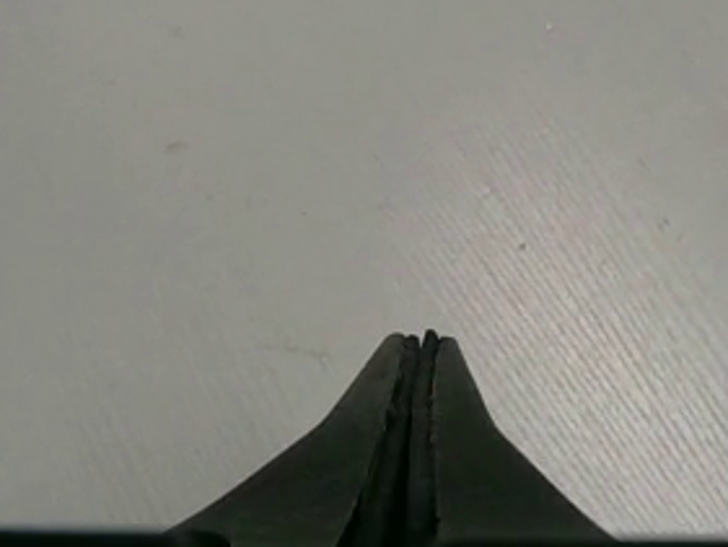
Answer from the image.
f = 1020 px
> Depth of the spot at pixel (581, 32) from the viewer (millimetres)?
roughly 392mm
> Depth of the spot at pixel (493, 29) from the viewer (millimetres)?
roughly 397mm
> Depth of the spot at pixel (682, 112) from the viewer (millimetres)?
roughly 379mm
